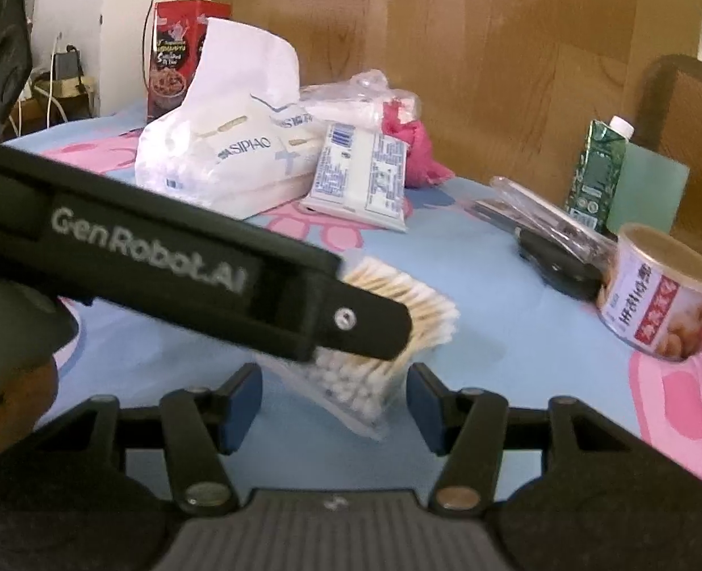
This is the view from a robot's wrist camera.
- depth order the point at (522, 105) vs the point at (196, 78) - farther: The point at (522, 105)
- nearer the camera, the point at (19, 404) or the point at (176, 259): The point at (176, 259)
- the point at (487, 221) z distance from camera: 13.8 in
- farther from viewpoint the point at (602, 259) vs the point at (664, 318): The point at (602, 259)
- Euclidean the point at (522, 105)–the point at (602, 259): 11.2 in
